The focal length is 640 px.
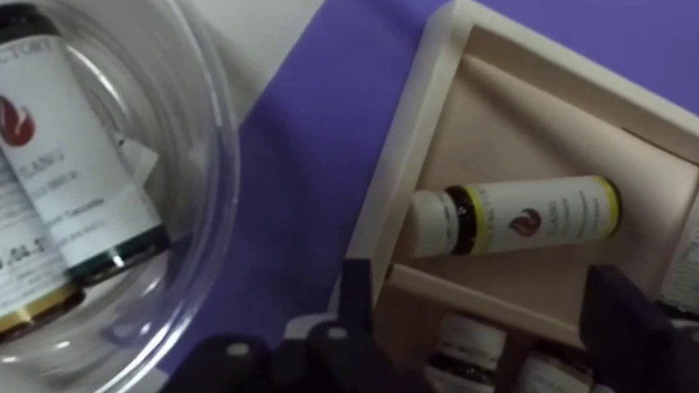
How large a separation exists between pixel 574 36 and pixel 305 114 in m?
0.110

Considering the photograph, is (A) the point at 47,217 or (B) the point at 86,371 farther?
(B) the point at 86,371

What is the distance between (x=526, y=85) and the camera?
231mm

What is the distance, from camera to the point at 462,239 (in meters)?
0.209

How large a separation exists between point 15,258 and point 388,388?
95 mm

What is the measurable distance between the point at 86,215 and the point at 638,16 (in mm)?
217

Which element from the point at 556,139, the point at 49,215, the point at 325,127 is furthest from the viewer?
the point at 556,139

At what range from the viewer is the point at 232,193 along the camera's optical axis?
0.206 m

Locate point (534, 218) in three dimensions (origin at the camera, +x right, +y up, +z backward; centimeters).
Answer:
(6.4, -0.8, -21.8)

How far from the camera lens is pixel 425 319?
0.214 metres

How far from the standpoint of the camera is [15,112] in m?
0.145

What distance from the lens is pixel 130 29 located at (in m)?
0.198

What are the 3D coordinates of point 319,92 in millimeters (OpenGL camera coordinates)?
(-10, 35, -214)

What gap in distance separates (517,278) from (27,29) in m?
0.172

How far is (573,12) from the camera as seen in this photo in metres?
0.243

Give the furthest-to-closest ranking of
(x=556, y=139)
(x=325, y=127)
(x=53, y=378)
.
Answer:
1. (x=556, y=139)
2. (x=325, y=127)
3. (x=53, y=378)

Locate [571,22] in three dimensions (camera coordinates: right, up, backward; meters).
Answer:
(0.084, 0.066, -0.243)

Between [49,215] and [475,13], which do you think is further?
[475,13]

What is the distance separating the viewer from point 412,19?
8.81 inches

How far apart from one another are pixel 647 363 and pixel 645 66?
16.0 cm

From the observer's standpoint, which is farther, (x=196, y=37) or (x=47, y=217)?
(x=196, y=37)

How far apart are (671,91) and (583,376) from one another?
123 mm

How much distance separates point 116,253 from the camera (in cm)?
15.0
